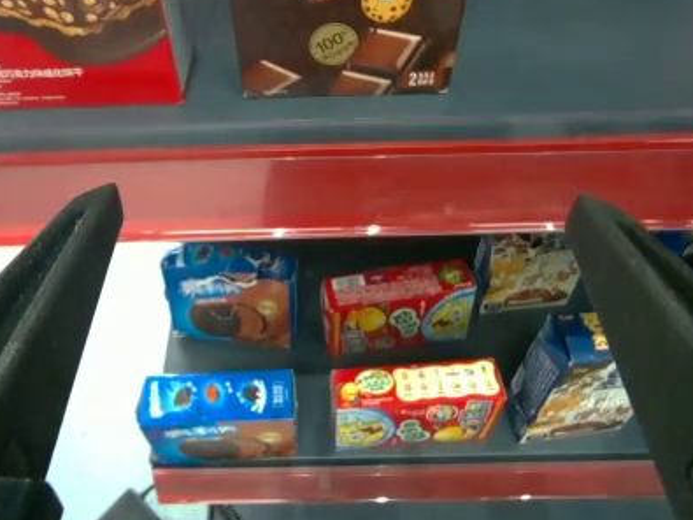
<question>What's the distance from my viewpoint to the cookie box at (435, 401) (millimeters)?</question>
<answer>492mm.</answer>
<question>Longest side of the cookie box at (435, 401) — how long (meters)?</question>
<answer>0.147m.</answer>
